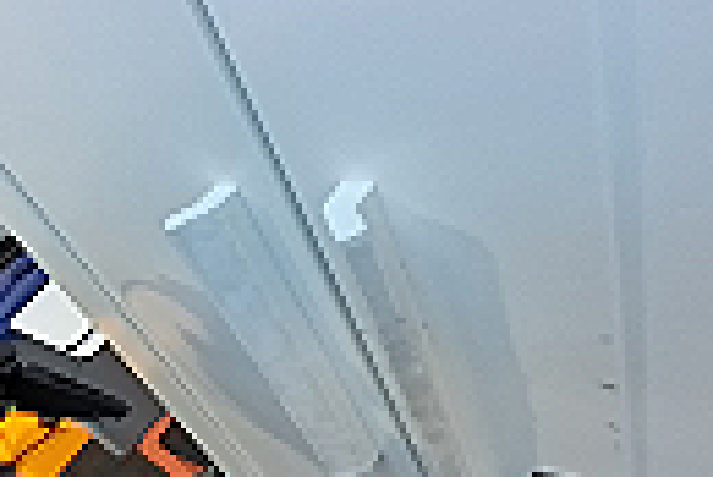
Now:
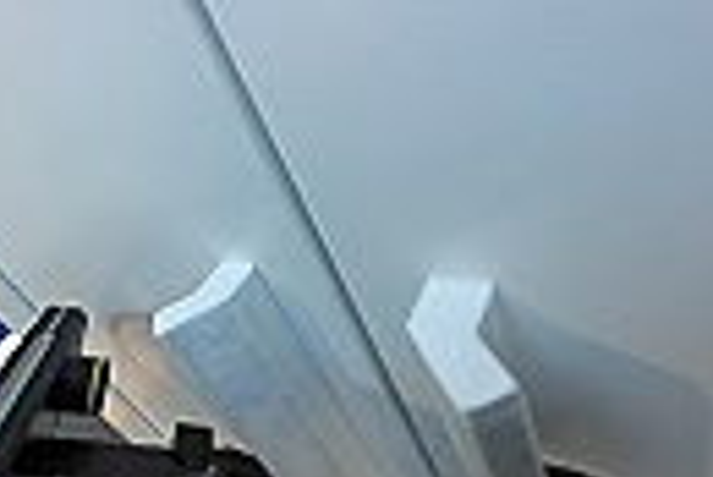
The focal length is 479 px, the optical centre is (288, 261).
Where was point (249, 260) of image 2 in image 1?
[232, 181]
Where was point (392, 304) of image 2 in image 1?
[320, 205]
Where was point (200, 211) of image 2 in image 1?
[200, 145]
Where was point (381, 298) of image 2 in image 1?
[313, 202]
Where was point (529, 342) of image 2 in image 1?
[395, 223]
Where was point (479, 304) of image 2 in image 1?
[361, 194]
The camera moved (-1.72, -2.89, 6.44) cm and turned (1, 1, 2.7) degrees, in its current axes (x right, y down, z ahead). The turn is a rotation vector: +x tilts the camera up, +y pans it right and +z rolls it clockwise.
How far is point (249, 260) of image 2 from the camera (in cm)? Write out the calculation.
In image 1: (232, 181)
Lens distortion: small
Without the rotation = (232, 181) rotated by (-1, -1, -2.7) degrees = (220, 192)
Disparity in y = 192 − 260 = -68 px
Pixels from centre = 192 − 261 = -69 px
Depth = (focal length × move down − pixels from centre × move ahead) / disparity = (479 × (-2.89) − (-69) × 6.44) / (-68) = (-1384.31 − (-444.36)) / (-68) = -939.95 / (-68) = 13.8 cm
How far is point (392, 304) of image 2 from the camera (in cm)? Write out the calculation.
In image 1: (320, 205)
Lens distortion: small
Without the rotation = (320, 205) rotated by (-1, -1, -2.7) degrees = (309, 212)
Disparity in y = 212 − 304 = -92 px
Pixels from centre = 212 − 261 = -49 px
Depth = (focal length × move down − pixels from centre × move ahead) / disparity = (479 × (-2.89) − (-49) × 6.44) / (-92) = (-1384.31 − (-315.56)) / (-92) = -1068.75 / (-92) = 11.6 cm
